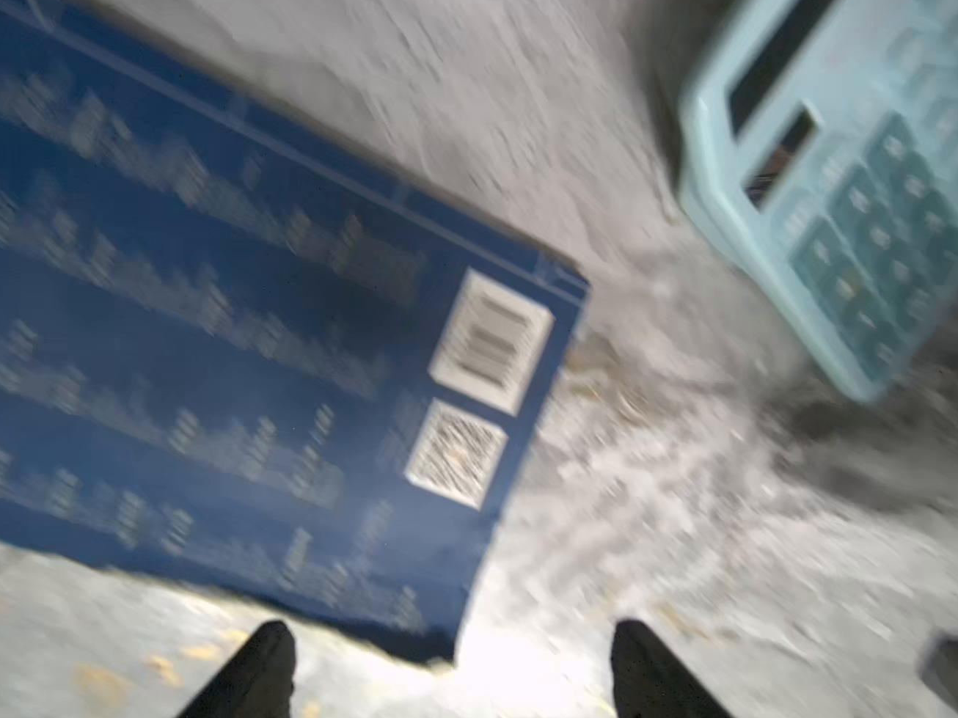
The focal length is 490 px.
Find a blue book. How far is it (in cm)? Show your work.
Pixel: (174, 322)
Edge pixels: (103, 566), (275, 113)
Size in pixels = √((275 − 103)² + (566 − 113)²) = 485 px
True size ≈ 13.5 cm
Distance = focal length × true size / size in pixels = 490 × 13.5 / 485 = 13.6 cm
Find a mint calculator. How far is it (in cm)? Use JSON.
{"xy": [860, 170], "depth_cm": 15.9}
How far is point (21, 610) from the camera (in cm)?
14.3
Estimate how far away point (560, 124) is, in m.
0.162
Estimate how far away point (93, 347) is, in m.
0.138
